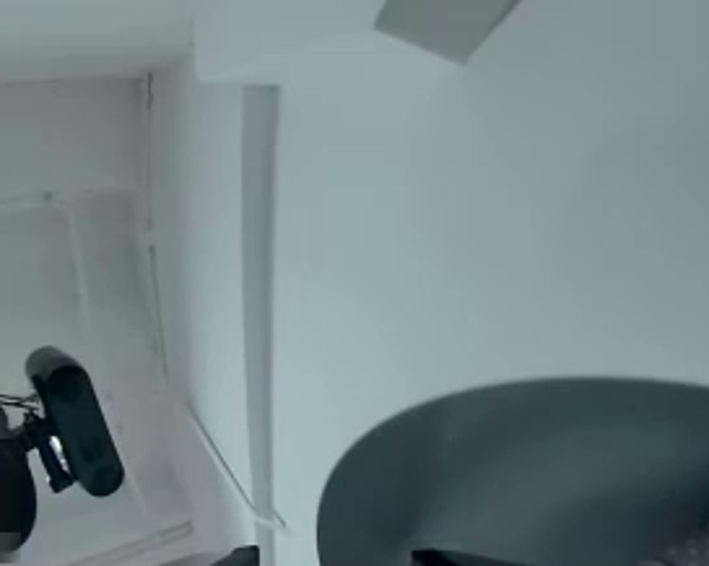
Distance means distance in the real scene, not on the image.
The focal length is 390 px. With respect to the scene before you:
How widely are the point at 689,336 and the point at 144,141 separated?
1651 mm

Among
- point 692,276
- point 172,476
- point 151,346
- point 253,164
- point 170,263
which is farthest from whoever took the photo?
point 172,476

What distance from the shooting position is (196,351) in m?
1.270

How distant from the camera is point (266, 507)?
107.6 centimetres

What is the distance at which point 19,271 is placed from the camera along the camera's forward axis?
1335 millimetres

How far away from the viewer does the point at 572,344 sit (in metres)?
0.361

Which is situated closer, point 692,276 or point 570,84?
point 692,276

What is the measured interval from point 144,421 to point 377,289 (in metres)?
1.981

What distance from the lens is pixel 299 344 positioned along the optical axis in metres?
0.800

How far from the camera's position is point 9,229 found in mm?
1280

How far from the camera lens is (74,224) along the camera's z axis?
136.0 centimetres

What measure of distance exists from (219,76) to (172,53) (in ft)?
1.940

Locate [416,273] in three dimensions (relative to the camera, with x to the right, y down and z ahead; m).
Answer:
(0.083, -0.013, 0.526)

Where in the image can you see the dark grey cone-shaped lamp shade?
[583,468]

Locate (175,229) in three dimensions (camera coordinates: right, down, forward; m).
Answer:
(-0.589, -0.191, 1.244)

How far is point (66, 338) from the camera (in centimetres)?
150.2

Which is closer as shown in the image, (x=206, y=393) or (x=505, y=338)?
(x=505, y=338)

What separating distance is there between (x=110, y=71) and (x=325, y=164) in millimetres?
1092
